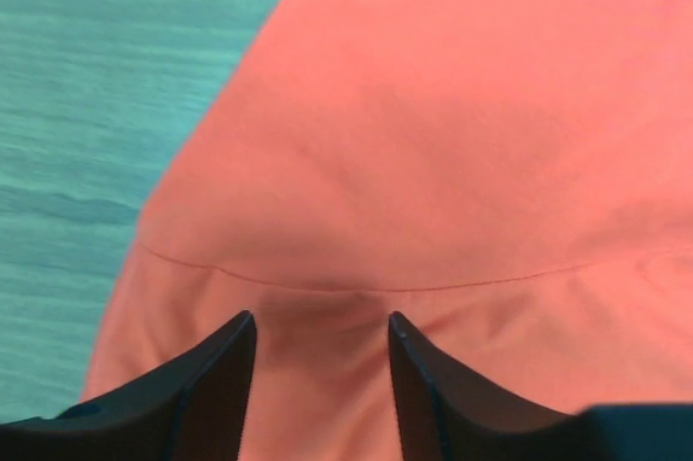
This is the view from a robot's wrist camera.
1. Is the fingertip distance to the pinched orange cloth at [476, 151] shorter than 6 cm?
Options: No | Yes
No
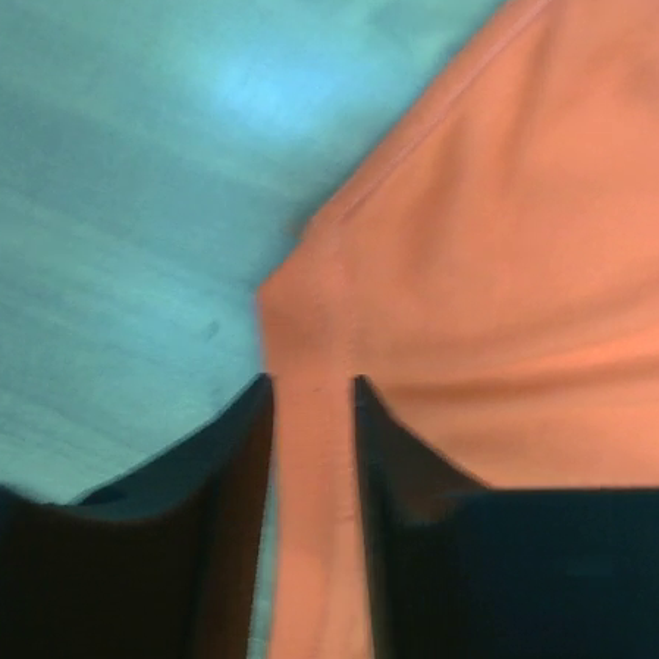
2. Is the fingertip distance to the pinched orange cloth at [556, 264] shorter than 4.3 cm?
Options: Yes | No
No
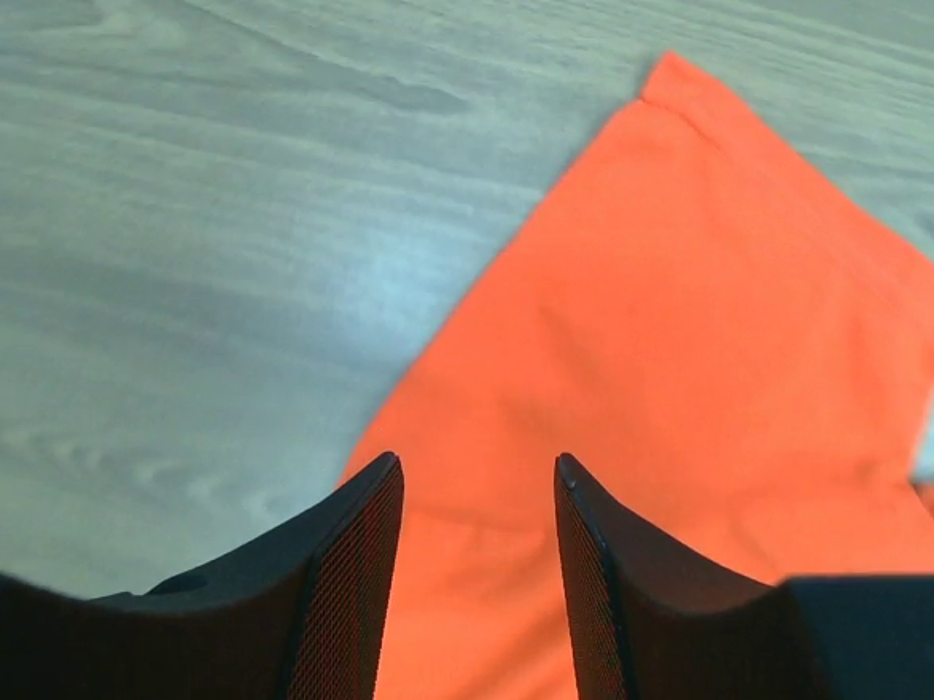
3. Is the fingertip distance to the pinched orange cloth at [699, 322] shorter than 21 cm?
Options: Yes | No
Yes
